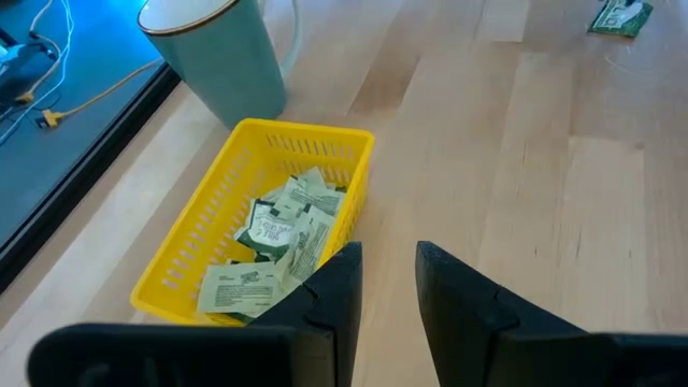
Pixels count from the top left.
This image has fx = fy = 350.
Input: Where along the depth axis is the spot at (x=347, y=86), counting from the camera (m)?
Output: 0.358 meters
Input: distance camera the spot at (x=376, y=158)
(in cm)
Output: 29.8 centimeters
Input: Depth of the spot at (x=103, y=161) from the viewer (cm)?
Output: 36.4 centimeters
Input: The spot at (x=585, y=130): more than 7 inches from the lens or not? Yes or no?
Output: Yes
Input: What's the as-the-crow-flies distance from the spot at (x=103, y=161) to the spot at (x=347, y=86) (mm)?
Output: 269 millimeters
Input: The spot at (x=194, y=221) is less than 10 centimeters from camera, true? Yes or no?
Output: No
